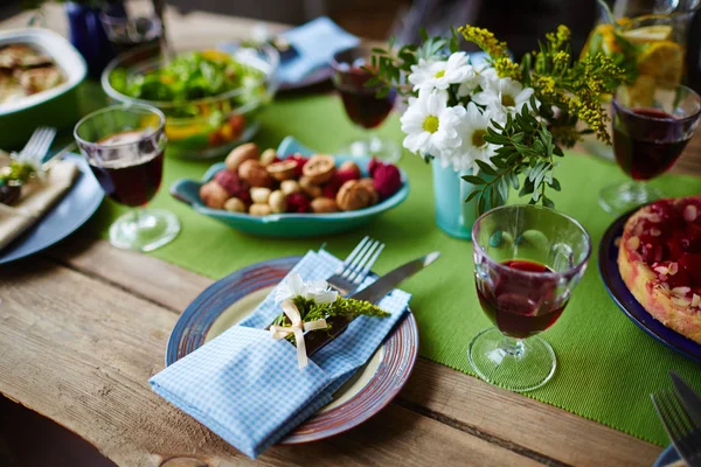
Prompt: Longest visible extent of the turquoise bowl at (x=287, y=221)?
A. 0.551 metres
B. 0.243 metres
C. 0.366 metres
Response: B.

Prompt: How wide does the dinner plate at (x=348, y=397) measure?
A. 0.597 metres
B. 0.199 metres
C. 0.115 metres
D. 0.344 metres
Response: B.

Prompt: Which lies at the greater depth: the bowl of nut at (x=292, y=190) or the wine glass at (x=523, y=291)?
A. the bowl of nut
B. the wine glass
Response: A.

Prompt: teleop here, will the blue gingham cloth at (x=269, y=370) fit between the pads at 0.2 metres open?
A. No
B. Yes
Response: B.

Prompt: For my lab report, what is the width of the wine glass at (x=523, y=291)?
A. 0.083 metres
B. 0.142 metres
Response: A.

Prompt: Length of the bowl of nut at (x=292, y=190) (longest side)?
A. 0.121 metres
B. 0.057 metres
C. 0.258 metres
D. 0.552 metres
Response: C.

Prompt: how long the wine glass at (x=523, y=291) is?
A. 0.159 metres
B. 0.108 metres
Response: A.

